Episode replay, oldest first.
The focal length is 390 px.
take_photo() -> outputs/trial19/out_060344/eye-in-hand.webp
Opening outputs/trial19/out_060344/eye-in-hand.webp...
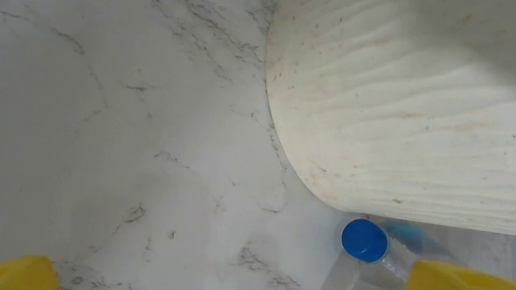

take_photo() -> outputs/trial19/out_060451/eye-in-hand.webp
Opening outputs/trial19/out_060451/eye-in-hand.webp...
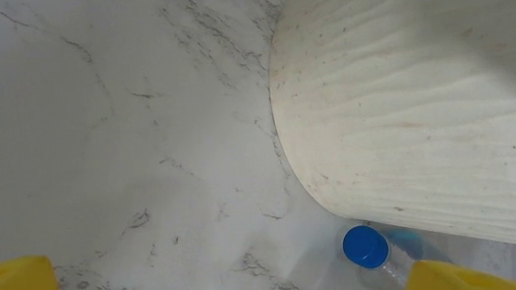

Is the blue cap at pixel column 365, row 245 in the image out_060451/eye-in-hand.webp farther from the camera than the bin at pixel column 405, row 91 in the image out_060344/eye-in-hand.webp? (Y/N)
Y
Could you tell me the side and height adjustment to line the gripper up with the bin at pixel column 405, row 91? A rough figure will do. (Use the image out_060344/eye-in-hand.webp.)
Right 3 inches, up 0 inches
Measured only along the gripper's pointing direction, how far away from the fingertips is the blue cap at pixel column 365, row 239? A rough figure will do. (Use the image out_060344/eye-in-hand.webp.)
Approximately 6 inches
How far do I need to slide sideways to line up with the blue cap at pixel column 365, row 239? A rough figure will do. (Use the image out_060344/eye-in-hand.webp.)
Right 4 inches
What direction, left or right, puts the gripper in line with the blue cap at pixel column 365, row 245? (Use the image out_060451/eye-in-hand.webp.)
Right
